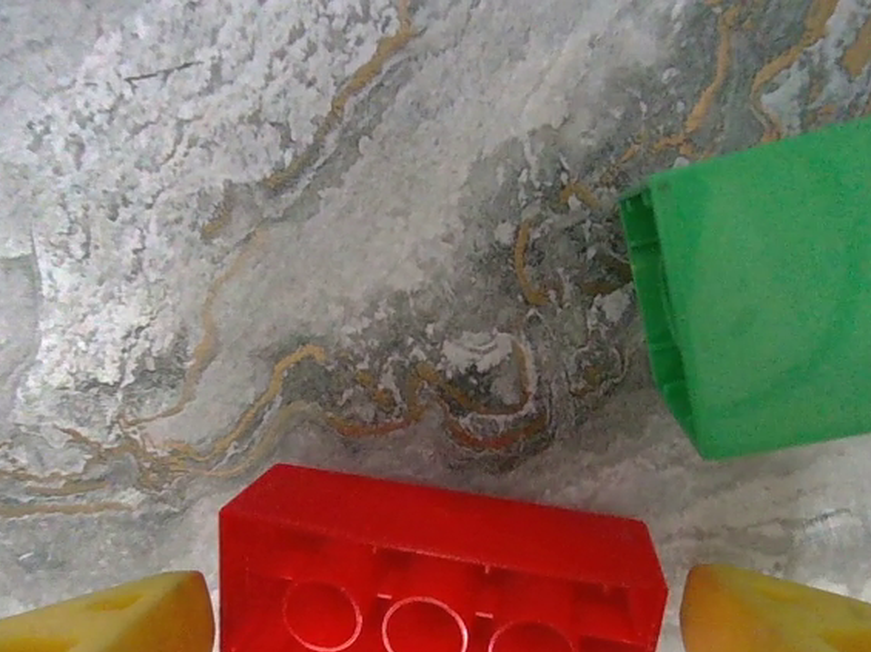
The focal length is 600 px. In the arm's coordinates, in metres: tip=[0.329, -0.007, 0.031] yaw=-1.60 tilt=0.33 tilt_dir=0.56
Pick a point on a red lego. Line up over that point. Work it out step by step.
Red lego: pixel (447, 612)
Going straight down, the gripper lands at: (448, 598)
Offset right in the picture ~ 0.001 m
Offset up in the picture ~ -0.001 m
Picture right, in the arm's axes = (cos(yaw), sin(yaw)) = (cos(-1.60), sin(-1.60)) = (-0.029, -1.000)
Picture up, in the arm's axes = (-sin(yaw), cos(yaw)) = (1.000, -0.029)
Move = offset right * picture right + offset up * picture up = 0.001 * (-0.029, -1.000) + (-0.001) * (1.000, -0.029) = (-0.001, -0.001) m
Target = tip + move = (0.329, -0.007) + (-0.001, -0.001) = (0.328, -0.008) m
Distance to move = sqrt((-0.001)**2 + (-0.001)**2) = 0.001 m
Lined up before the move (within 0.02 m)? 0.001 < 0.02, so yes
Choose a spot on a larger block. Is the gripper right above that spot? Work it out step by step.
Larger block: pixel (783, 255)
Going straight down, the gripper lands at: (448, 598)
Offset right in the picture ~ 0.039 m
Offset up in the picture ~ 0.051 m
Picture right, in the arm's axes = (cos(yaw), sin(yaw)) = (cos(-1.60), sin(-1.60)) = (-0.029, -1.000)
Picture up, in the arm's axes = (-sin(yaw), cos(yaw)) = (1.000, -0.029)
Move = offset right * picture right + offset up * picture up = 0.039 * (-0.029, -1.000) + 0.051 * (1.000, -0.029) = (0.050, -0.040) m
Target = tip + move = (0.329, -0.007) + (0.050, -0.040) = (0.379, -0.047) m
Distance to move = sqrt(0.050**2 + (-0.040)**2) = 0.064 m
Lined up (within 0.02 m)? 0.064 >= 0.02, so no
